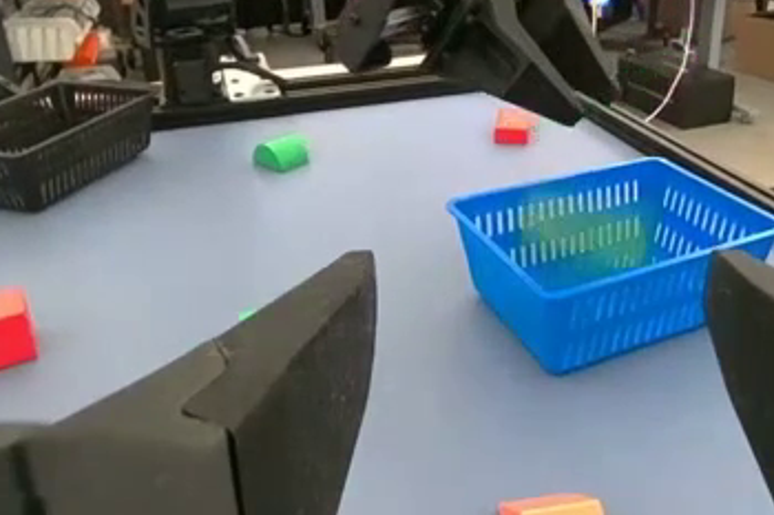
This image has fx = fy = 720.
which direction does the blue tray located at <593, 244> need to be dragged to reach the green block located at <284, 153>, right or left? left
Is the blue tray located at <593, 244> under 0.1 metres wide? no
In this photo, would you say the blue tray located at <593, 244> is down or up from the green block located at <284, 153>? down
